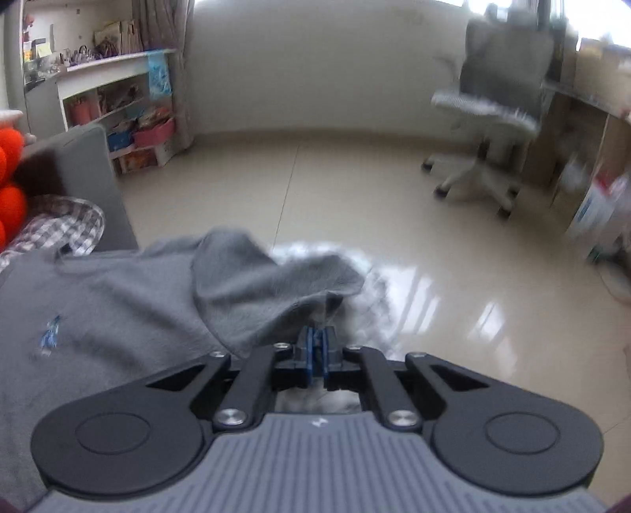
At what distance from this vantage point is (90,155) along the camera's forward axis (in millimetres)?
473

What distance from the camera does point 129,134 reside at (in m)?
1.337

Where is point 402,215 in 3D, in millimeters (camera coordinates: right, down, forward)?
(335, -188, 1117)

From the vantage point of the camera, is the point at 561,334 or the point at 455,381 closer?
the point at 455,381

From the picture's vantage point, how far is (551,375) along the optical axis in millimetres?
572

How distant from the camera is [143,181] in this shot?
1.397 meters

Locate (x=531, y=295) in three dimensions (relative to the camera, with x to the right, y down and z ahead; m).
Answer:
(0.719, 0.109, 0.792)

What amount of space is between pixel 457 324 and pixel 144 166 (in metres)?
1.820

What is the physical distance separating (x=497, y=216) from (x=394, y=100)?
0.979 metres

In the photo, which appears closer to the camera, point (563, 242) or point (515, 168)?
point (563, 242)

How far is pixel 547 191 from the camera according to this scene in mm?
1431

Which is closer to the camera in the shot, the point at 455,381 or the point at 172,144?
the point at 455,381

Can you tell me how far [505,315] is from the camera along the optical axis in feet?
2.425

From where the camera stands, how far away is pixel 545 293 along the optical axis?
0.796 meters

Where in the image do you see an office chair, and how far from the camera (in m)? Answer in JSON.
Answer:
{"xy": [493, 118], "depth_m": 0.879}

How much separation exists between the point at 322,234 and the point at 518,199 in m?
1.130

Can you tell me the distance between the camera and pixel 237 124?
1.711 metres

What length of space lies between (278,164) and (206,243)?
1.301 m
